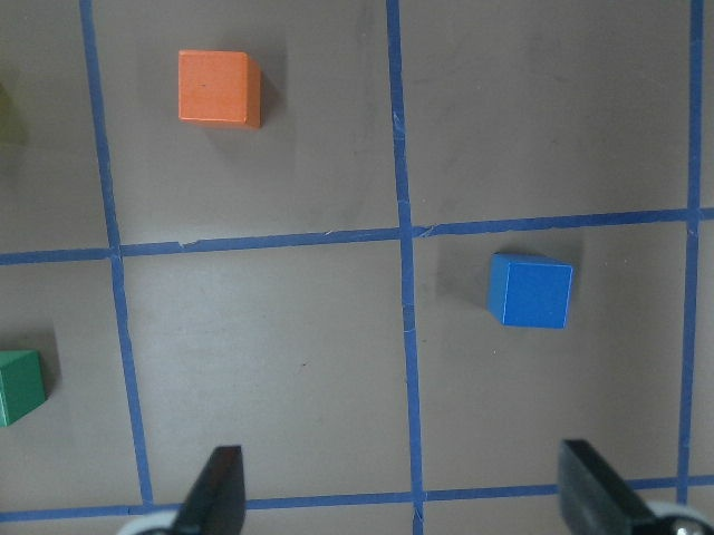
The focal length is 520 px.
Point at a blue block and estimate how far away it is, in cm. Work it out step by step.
Location: (529, 292)
Opposite edges: (490, 287), (569, 294)
Apparent size = sqrt((569 - 490)^2 + (294 - 287)^2) = 79 px
Actual size: about 6.1 cm
Depth = focal length * actual size / apparent size = 520 * 6.1 / 79 = 40.2 cm
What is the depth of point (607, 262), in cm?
43.0
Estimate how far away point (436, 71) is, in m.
0.409
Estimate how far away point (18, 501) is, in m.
0.470
